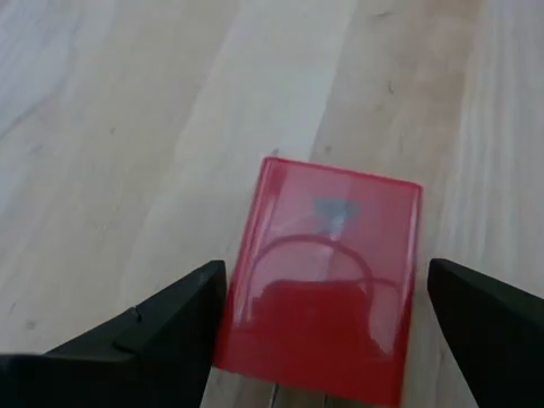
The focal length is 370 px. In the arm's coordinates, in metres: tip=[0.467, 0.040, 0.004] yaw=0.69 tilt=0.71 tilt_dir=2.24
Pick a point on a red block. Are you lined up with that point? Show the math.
Red block: at (322, 272)
Spot straight below the gripper: (325, 272)
Error right in the image ≈ -0.004 m
Error up in the image ≈ -0.005 m
Image right, in the arm's axes = (cos(yaw), sin(yaw)) = (cos(0.69), sin(0.69)) = (0.771, 0.637)
Image up, in the arm's axes = (-sin(yaw), cos(yaw)) = (-0.637, 0.771)
Move = error right × image right + error up × image up = -0.004 × (0.771, 0.637) + (-0.005) × (-0.637, 0.771) = (0.000, -0.006) m
Goal = tip + move = (0.467, 0.040) + (0.000, -0.006) = (0.467, 0.034) m
Length of the move = √(0.000² + (-0.006)²) = 0.006 m
Lined up (within 0.02 m)? 0.006 < 0.02, so yes
